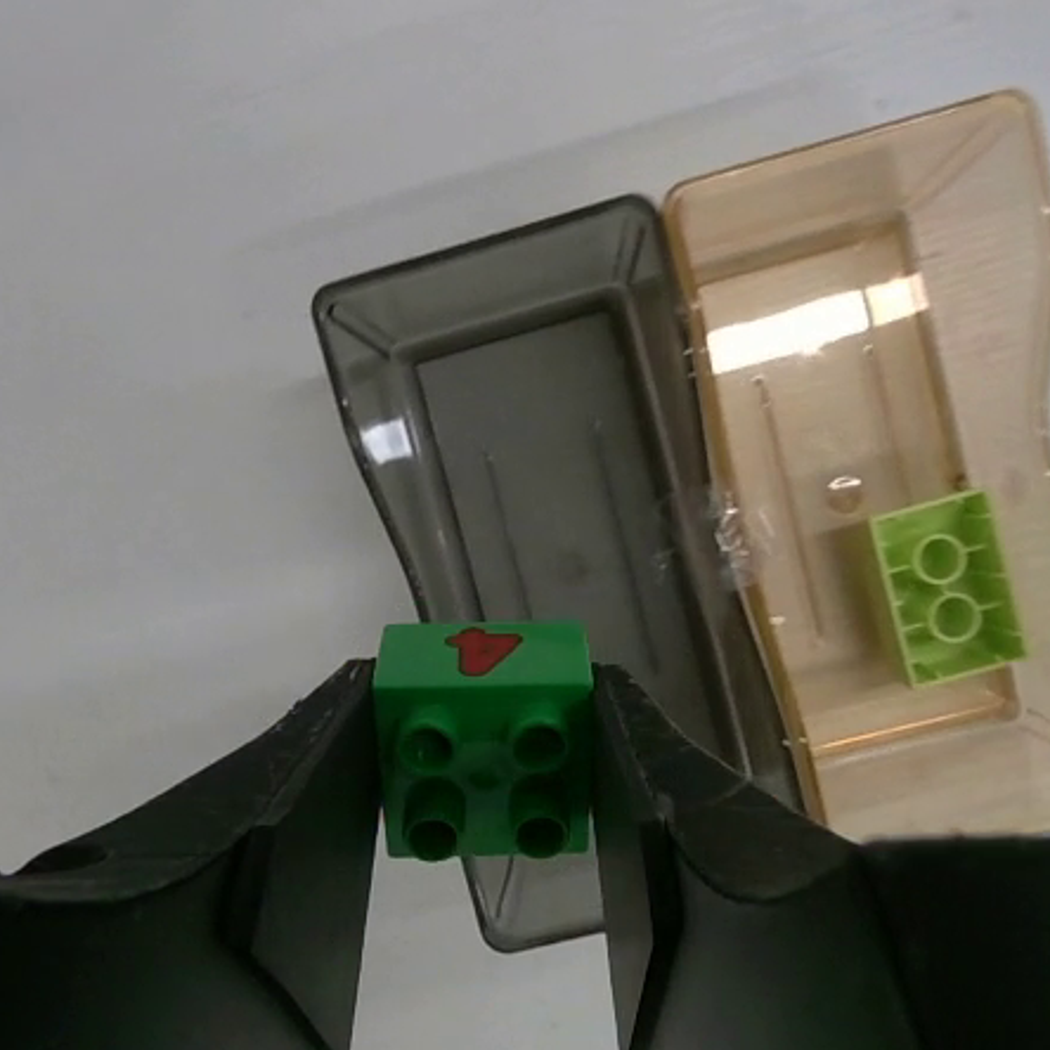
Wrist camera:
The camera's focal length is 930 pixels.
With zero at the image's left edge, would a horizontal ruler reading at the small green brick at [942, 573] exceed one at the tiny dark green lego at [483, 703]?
yes
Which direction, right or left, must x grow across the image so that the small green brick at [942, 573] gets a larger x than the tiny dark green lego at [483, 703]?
right
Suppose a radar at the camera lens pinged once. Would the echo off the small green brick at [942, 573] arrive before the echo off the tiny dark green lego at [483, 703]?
no
